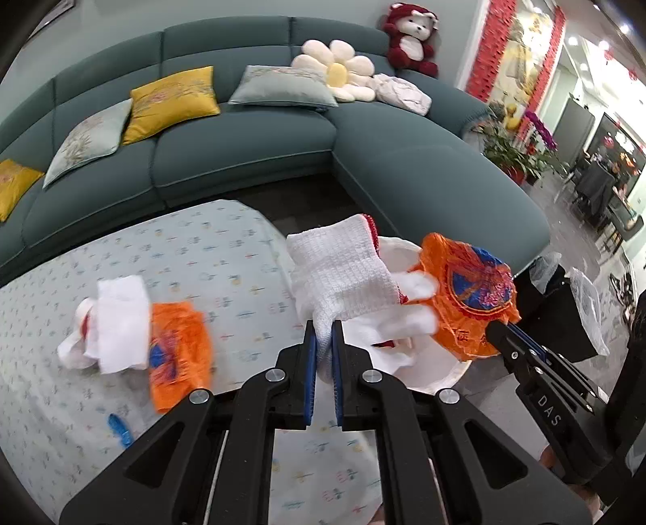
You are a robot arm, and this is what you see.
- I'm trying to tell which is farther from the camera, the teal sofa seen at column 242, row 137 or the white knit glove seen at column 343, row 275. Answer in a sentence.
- The teal sofa is the farther one.
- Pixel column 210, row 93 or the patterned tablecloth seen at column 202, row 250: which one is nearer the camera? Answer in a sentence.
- The patterned tablecloth seen at column 202, row 250 is nearer the lens.
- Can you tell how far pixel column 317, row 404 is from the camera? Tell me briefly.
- 25.6 cm from the camera.
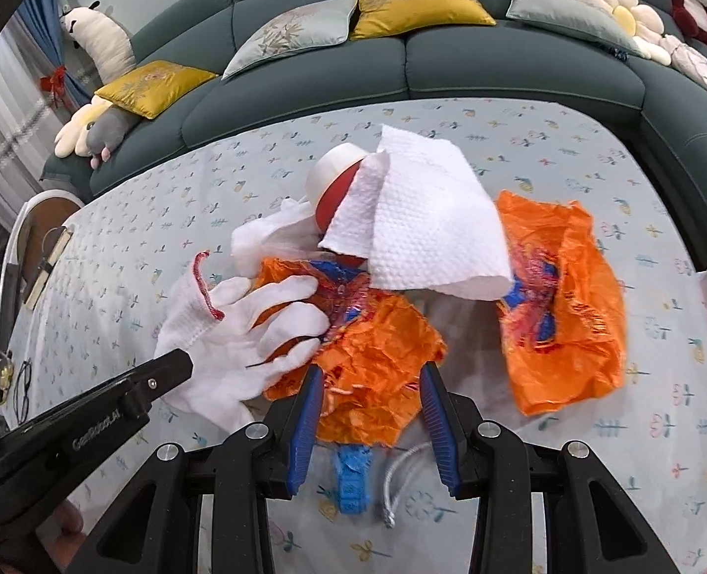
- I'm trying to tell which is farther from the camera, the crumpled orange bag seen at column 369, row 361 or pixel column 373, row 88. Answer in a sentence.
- Pixel column 373, row 88 is the farther one.
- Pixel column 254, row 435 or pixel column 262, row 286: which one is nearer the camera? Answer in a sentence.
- Pixel column 254, row 435 is nearer the lens.
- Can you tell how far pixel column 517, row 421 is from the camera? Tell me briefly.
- 13.6 cm from the camera.
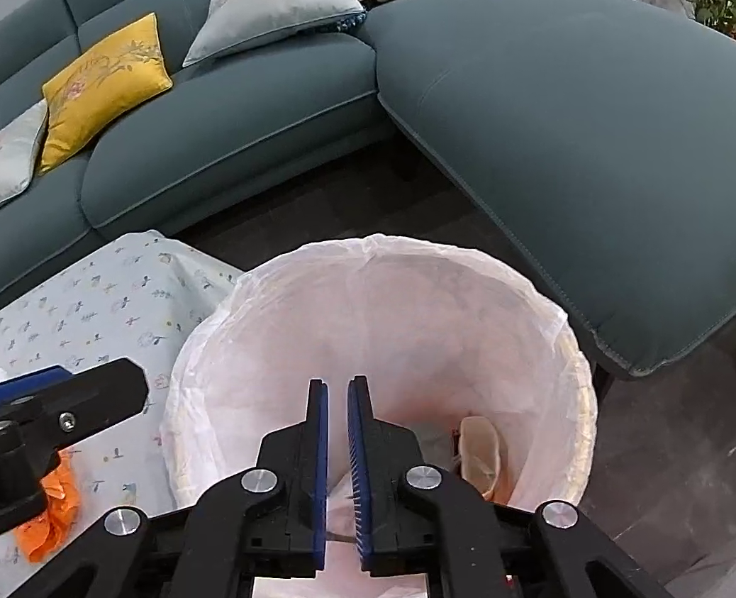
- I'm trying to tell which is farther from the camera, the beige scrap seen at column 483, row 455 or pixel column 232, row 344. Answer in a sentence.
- The beige scrap seen at column 483, row 455 is the farther one.
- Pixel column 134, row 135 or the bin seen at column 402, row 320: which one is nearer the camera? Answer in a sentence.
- The bin seen at column 402, row 320 is nearer the lens.
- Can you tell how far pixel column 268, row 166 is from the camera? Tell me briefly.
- 90.0 cm from the camera.
